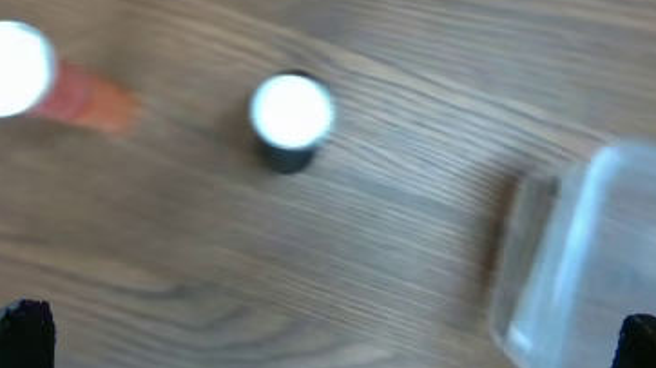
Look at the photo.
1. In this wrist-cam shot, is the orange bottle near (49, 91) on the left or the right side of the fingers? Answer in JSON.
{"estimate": "left"}
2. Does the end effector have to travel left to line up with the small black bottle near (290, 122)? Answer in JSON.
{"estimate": true}
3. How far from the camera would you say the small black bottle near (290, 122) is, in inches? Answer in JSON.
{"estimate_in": 9.4}
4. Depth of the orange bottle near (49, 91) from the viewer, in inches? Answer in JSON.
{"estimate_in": 8.5}
